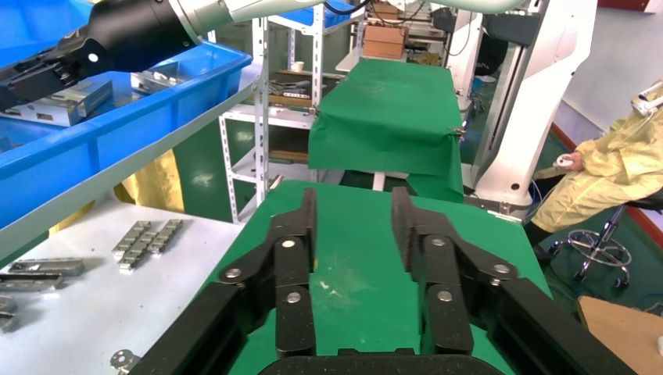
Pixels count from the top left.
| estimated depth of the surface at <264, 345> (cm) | 40 |
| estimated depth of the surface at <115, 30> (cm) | 32 |
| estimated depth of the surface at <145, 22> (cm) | 32 |
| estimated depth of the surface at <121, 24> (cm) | 32 |
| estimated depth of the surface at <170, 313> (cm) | 53 |
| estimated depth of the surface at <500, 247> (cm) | 60 |
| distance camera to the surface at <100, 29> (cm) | 32 |
